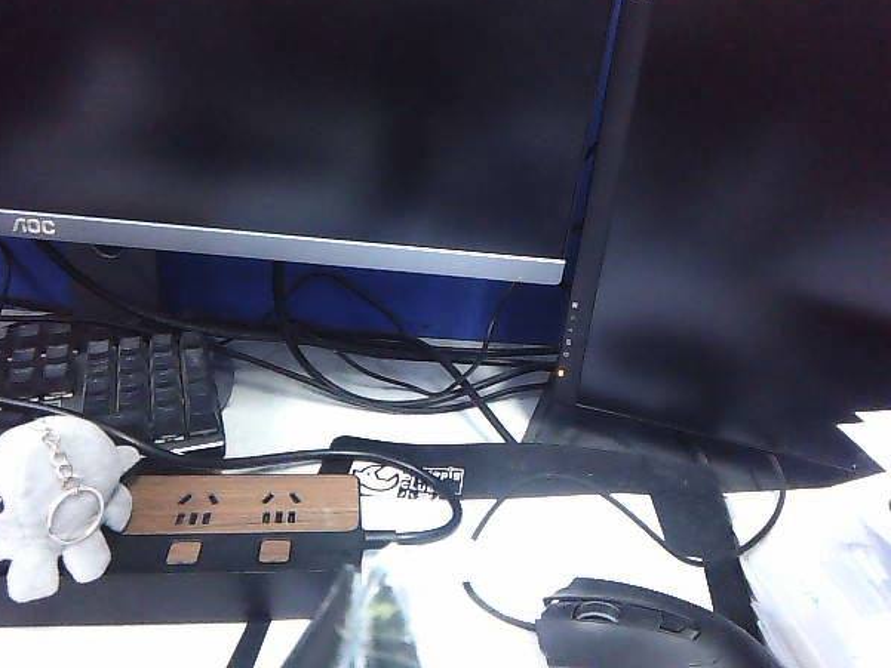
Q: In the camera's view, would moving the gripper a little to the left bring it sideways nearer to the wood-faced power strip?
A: Yes
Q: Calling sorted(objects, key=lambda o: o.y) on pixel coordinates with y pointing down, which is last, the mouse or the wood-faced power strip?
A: The mouse
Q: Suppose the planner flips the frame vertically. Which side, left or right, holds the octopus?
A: Left
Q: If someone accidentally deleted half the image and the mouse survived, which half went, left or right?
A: Left
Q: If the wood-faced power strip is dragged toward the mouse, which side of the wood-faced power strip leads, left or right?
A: Right
